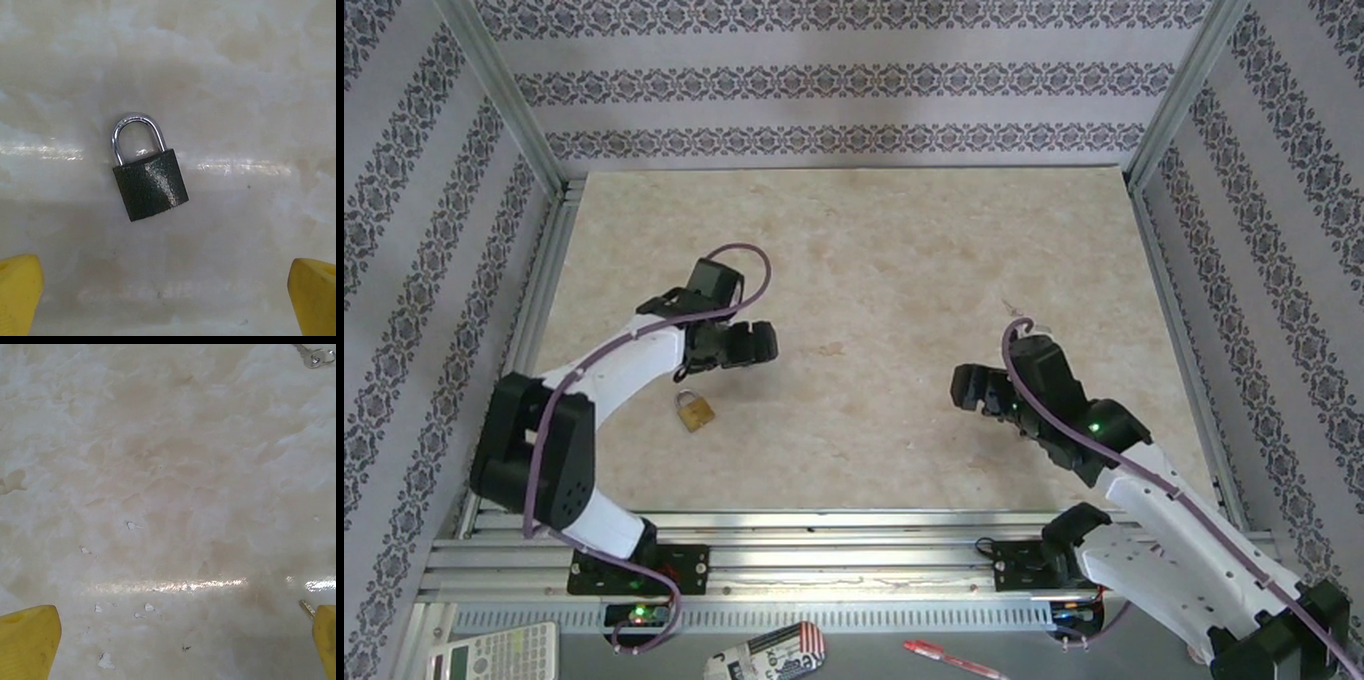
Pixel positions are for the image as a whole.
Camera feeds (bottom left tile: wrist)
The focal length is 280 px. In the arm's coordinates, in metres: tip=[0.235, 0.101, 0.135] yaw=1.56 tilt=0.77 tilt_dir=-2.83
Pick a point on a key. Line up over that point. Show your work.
Key: pixel (314, 356)
Where the gripper would land: (233, 602)
Offset right in the picture ~ 0.083 m
Offset up in the picture ~ 0.209 m
Picture right, in the arm's axes = (cos(yaw), sin(yaw)) = (cos(1.56), sin(1.56)) = (0.011, 1.000)
Picture up, in the arm's axes = (-sin(yaw), cos(yaw)) = (-1.000, 0.011)
Move = offset right * picture right + offset up * picture up = 0.083 * (0.011, 1.000) + 0.209 * (-1.000, 0.011) = (-0.208, 0.085) m
Target = tip + move = (0.235, 0.101) + (-0.208, 0.085) = (0.027, 0.186) m
Distance to move = sqrt((-0.208)**2 + 0.085**2) = 0.225 m
Already lined up (within 0.02 m)? 0.225 >= 0.02, so no
